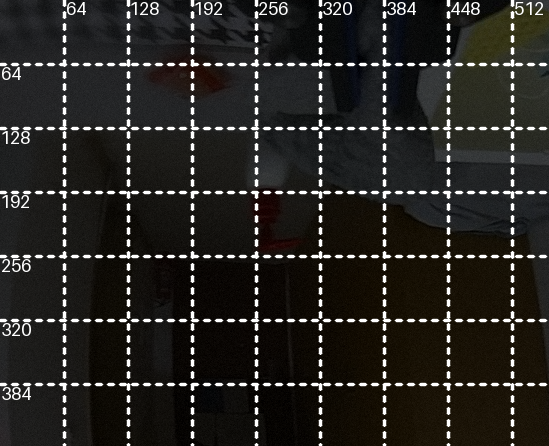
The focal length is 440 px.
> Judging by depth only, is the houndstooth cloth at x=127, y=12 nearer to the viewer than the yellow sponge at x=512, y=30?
no
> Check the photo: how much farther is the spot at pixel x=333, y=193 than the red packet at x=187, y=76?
roughly 201 cm
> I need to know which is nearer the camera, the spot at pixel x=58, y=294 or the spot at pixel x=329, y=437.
the spot at pixel x=58, y=294
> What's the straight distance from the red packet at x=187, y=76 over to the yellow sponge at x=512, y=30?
roughly 31 cm
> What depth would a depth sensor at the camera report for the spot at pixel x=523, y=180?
roughly 120 cm
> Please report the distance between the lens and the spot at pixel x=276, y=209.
roughly 39 cm
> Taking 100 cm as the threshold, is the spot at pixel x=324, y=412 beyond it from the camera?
yes
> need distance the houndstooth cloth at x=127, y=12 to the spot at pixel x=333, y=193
roughly 212 cm
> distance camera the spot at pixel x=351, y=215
roughly 206 cm
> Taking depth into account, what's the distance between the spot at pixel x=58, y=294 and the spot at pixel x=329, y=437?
roughly 173 cm
